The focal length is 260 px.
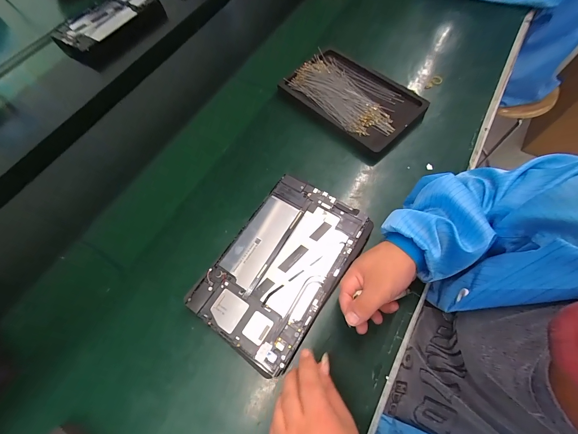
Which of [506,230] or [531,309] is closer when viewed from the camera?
[531,309]

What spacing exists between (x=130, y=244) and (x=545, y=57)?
1.013m

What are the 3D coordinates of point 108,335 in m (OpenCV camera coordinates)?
(-0.250, 0.164, 0.364)

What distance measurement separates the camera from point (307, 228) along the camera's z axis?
0.381 meters

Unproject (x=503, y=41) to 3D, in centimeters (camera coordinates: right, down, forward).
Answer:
(43.5, -35.6, 53.5)

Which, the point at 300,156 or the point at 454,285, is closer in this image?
the point at 454,285

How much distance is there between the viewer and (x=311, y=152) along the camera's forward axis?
18.37 inches

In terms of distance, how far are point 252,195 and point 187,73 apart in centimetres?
31.9

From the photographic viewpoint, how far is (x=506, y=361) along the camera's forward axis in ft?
0.650

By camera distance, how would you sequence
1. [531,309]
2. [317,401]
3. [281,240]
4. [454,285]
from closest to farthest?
[531,309]
[317,401]
[454,285]
[281,240]

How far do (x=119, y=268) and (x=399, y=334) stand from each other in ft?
1.370

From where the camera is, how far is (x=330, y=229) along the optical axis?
38.0 centimetres

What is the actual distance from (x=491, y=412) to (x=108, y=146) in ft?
2.819

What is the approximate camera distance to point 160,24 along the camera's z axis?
74.9 centimetres

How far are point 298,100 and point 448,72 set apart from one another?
0.292 metres

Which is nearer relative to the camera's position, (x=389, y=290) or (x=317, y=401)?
(x=317, y=401)

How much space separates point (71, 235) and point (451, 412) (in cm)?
94.0

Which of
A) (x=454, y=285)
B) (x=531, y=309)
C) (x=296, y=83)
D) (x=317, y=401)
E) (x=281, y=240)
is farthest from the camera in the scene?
(x=296, y=83)

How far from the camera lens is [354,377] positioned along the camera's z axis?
34.0cm

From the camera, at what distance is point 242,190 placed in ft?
1.494

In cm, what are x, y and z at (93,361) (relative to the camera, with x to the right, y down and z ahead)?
(-25.9, 19.2, 34.9)

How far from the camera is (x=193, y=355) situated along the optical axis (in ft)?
1.146

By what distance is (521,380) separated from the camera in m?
0.179
